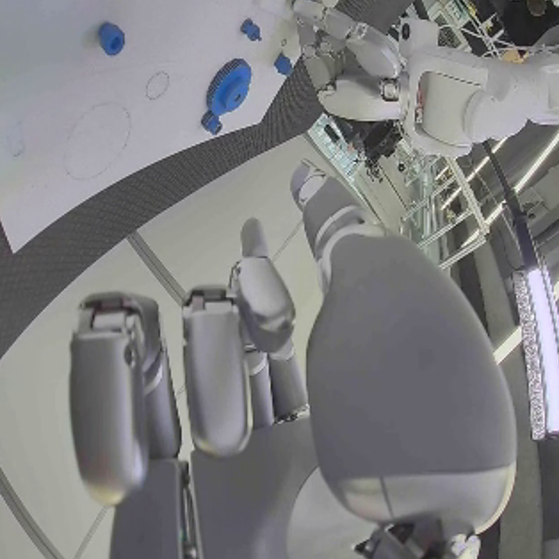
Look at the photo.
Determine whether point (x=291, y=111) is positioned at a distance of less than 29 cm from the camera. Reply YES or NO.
NO
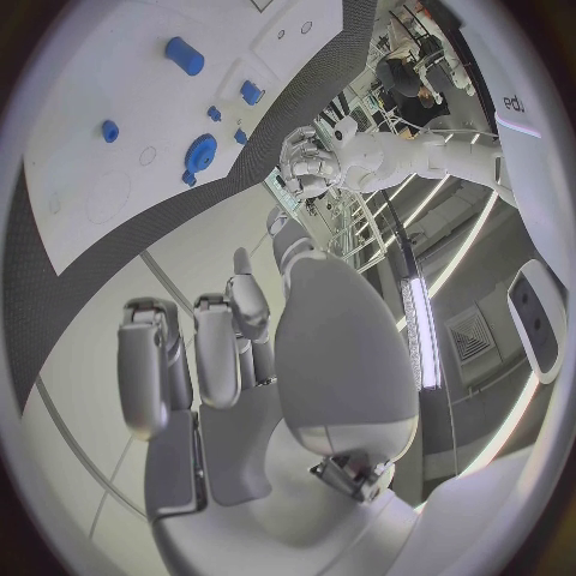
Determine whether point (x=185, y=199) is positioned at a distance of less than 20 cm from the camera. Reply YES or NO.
NO
